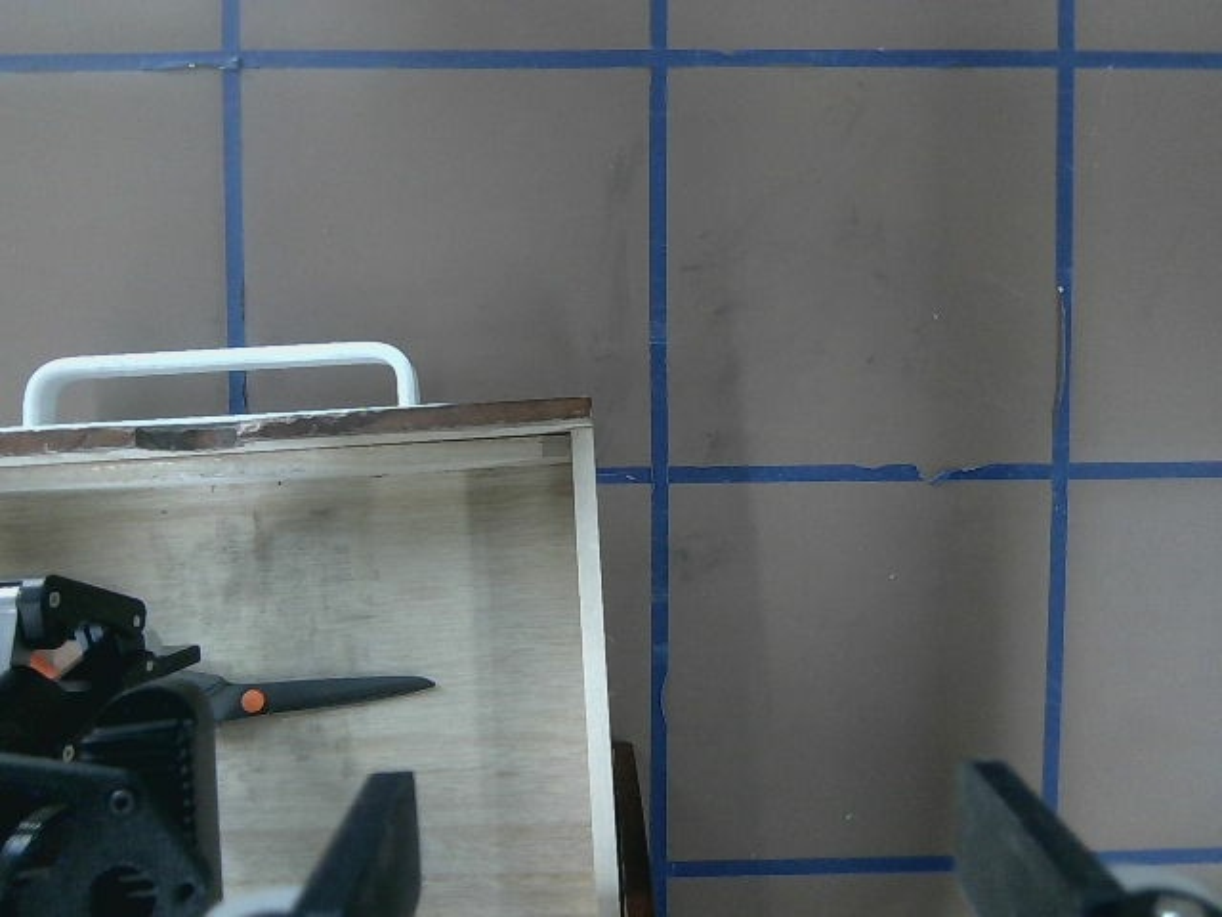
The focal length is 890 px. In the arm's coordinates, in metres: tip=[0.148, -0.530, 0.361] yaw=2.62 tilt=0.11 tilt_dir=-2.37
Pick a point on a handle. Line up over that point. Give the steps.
Handle: at (48, 381)
Going straight down, the gripper lands at: (623, 561)
Error right in the picture ≈ -0.244 m
Error up in the picture ≈ 0.097 m
Picture right, in the arm's axes = (cos(yaw), sin(yaw)) = (cos(2.62), sin(2.62)) = (-0.867, 0.498)
Picture up, in the arm's axes = (-sin(yaw), cos(yaw)) = (-0.498, -0.867)
Move = error right × picture right + error up × picture up = -0.244 × (-0.867, 0.498) + 0.097 × (-0.498, -0.867) = (0.163, -0.206) m
New position = tip + move = (0.148, -0.530) + (0.163, -0.206) = (0.311, -0.736) m
Distance to move = √(0.163² + (-0.206)²) = 0.263 m
Lined up already (within 0.02 m)? 0.263 ≥ 0.02, so no
